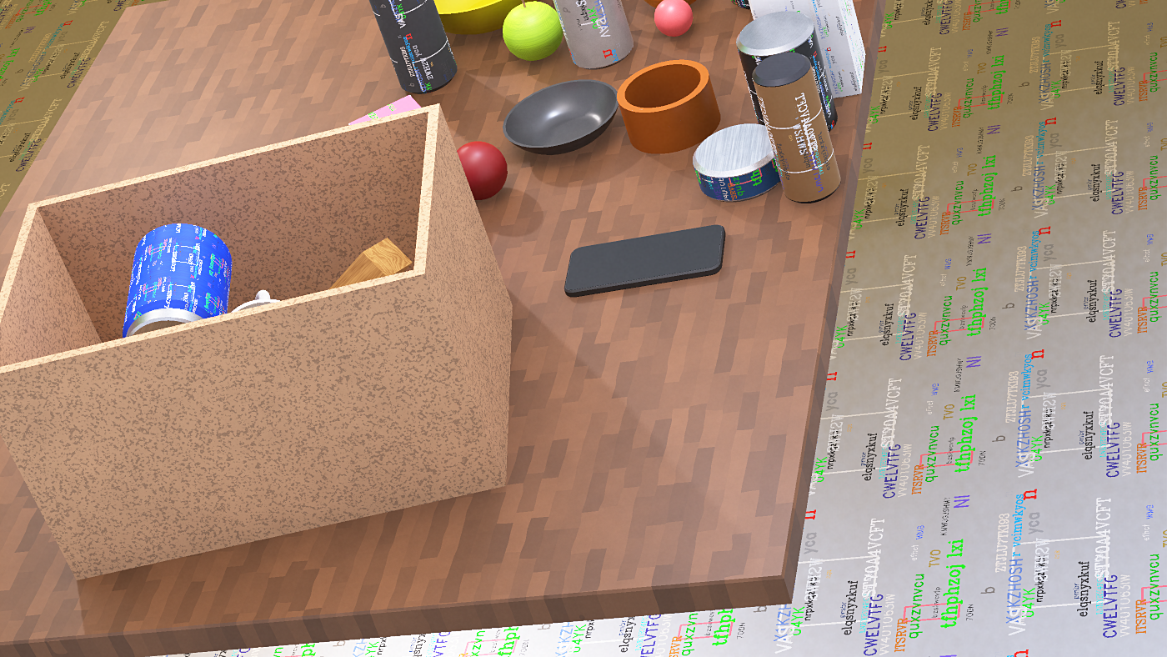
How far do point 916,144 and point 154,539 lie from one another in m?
1.958

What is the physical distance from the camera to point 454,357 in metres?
2.031

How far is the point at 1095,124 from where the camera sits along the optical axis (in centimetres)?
375.2

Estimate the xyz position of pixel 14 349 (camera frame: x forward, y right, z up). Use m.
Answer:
(2.121, -0.472, -0.018)

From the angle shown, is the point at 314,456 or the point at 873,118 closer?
the point at 314,456

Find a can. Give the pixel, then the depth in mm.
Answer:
[736, 163], 2340 mm

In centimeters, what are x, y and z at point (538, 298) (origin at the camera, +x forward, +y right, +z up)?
(231.7, -4.0, 2.8)

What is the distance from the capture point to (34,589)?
2.173 meters

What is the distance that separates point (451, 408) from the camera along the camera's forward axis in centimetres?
206.1

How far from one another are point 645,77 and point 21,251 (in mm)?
648

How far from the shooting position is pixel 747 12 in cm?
263.4

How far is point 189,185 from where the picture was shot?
223.3cm

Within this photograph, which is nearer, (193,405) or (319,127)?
(193,405)

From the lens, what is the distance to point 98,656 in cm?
211.4

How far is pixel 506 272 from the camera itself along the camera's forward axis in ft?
7.762

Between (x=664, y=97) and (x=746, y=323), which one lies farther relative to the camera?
(x=664, y=97)

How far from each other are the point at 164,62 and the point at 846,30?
882 millimetres

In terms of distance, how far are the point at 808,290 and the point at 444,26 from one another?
0.677 m
